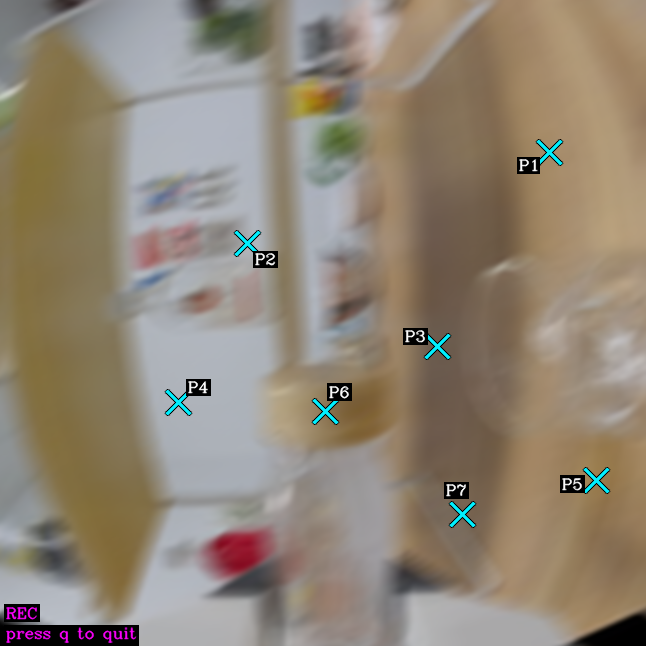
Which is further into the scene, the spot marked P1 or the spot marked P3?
The spot marked P3.
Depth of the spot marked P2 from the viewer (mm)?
1974 mm.
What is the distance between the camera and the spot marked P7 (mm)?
310 mm.
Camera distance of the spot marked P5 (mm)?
149 mm.
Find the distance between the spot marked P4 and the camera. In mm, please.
2046 mm.
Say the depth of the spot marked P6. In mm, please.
82 mm.
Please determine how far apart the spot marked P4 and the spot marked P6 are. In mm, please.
2179 mm.
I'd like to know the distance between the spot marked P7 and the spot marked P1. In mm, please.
317 mm.
